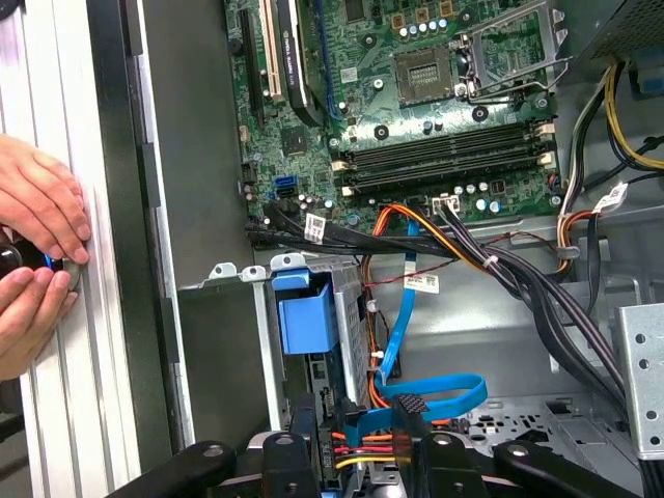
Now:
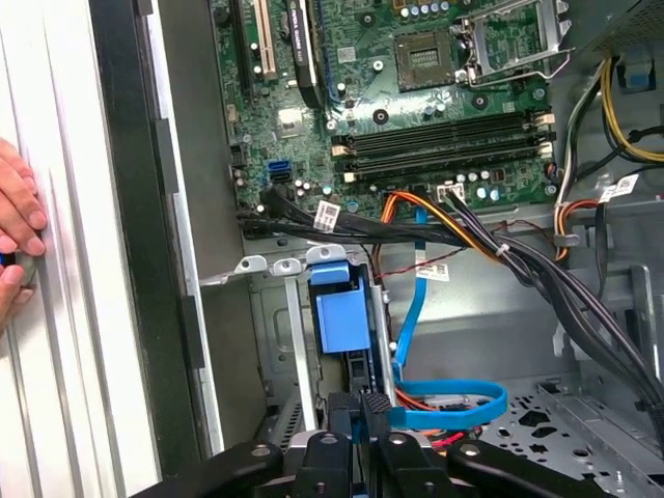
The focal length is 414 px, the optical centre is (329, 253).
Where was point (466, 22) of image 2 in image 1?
[464, 37]
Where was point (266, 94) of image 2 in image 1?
[274, 115]
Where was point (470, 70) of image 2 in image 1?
[469, 83]
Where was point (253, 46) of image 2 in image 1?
[262, 71]
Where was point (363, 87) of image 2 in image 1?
[365, 105]
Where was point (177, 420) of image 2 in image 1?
[153, 408]
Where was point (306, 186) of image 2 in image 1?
[309, 200]
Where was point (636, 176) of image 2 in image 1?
[626, 186]
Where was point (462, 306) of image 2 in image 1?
[467, 319]
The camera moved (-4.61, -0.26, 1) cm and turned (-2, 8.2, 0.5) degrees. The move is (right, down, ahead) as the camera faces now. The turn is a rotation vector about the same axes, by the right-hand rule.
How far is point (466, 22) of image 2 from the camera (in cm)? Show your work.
In image 1: (464, 37)
Lens distortion: small
Corrected for the turn = (464, 37) rotated by (2, -8.2, -0.5) degrees = (401, 25)
Shift in x = 401 - 466 = -65 px
Pixels from centre = 401 - 329 = 72 px
Depth = (focal length × move right - pixels from centre × move ahead) / shift = (414 × (-4.61) - 72 × 1) / (-65) = (-1908.54 - 72) / (-65) = -1980.54 / (-65) = 30.5 cm
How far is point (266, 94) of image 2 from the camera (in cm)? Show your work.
In image 1: (274, 115)
Lens distortion: small
Corrected for the turn = (274, 115) rotated by (2, -8.2, -0.5) degrees = (210, 95)
Shift in x = 210 - 266 = -56 px
Pixels from centre = 210 - 329 = -119 px
Depth = (focal length × move right - pixels from centre × move ahead) / shift = (414 × (-4.61) - (-119) × 1) / (-56) = (-1908.54 - (-119)) / (-56) = -1789.54 / (-56) = 32.0 cm
